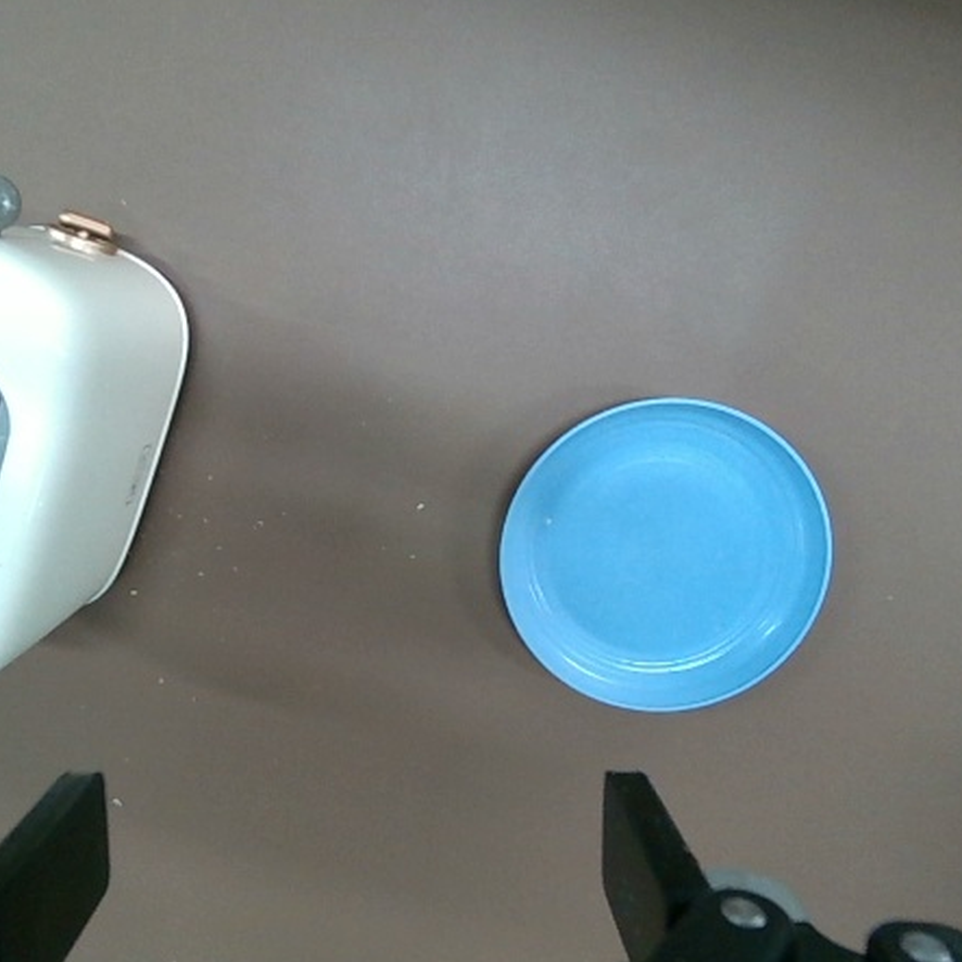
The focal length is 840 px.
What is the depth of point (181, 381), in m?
0.53
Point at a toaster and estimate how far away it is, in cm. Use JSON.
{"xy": [29, 344], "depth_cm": 36.4}
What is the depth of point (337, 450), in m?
0.53
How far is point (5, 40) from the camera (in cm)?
49.3
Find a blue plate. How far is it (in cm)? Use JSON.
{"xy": [667, 539], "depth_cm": 52.8}
